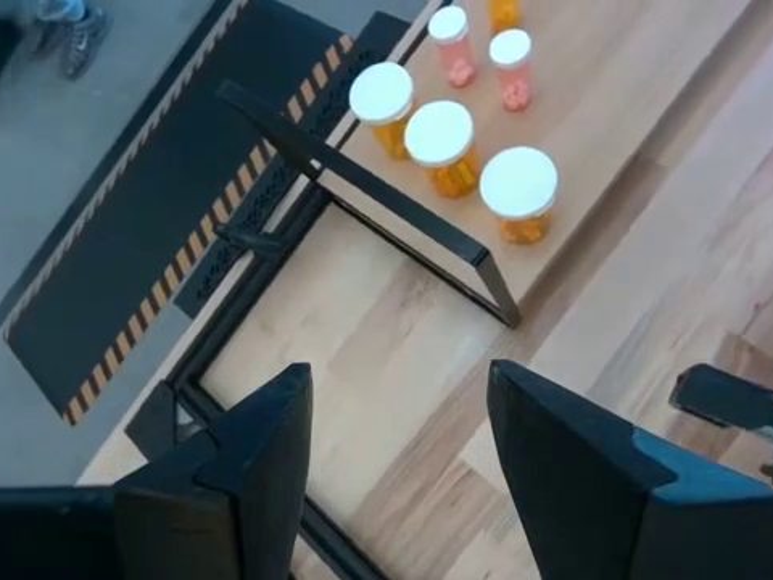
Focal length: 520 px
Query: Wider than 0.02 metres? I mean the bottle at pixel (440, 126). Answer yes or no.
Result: yes
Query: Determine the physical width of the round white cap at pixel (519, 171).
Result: 0.045 metres
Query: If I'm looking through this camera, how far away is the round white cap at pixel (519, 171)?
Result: 0.315 metres
